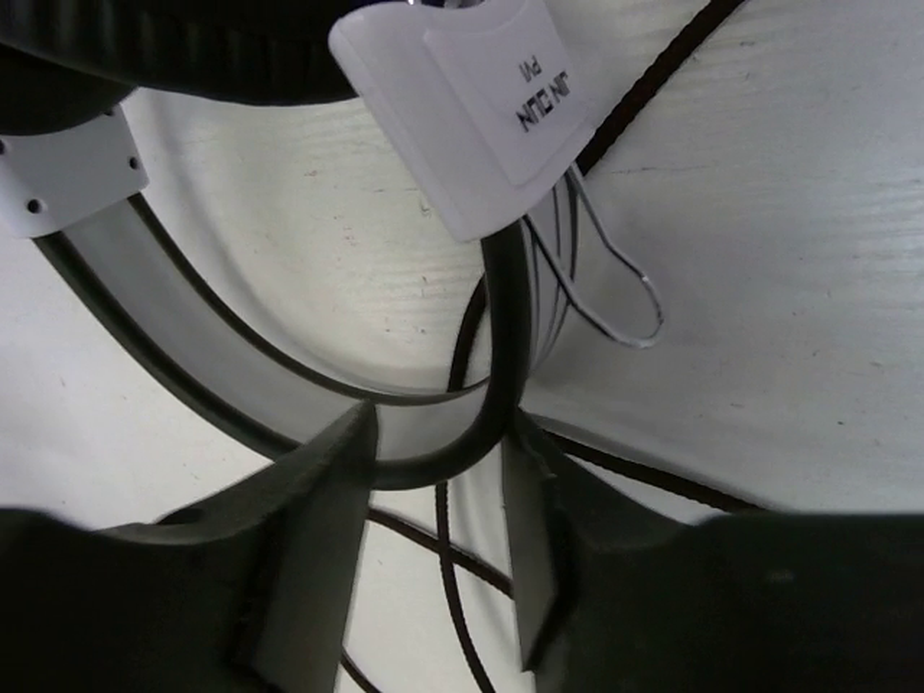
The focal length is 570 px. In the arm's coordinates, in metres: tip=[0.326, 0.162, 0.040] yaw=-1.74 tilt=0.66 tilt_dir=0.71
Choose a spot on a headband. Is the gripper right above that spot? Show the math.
Headband: at (189, 325)
Going straight down, the gripper lands at: (438, 417)
Gap right in the picture ≈ -0.087 m
Gap up in the picture ≈ 0.010 m
Picture right, in the arm's axes = (cos(yaw), sin(yaw)) = (cos(-1.74), sin(-1.74)) = (-0.168, -0.986)
Picture up, in the arm's axes = (-sin(yaw), cos(yaw)) = (0.986, -0.168)
Move = gap right × picture right + gap up × picture up = -0.087 × (-0.168, -0.986) + 0.010 × (0.986, -0.168) = (0.024, 0.084) m
Target = tip + move = (0.326, 0.162) + (0.024, 0.084) = (0.350, 0.246) m
Distance to move = √(0.024² + 0.084²) = 0.087 m
Lined up (within 0.02 m)? 0.087 ≥ 0.02, so no
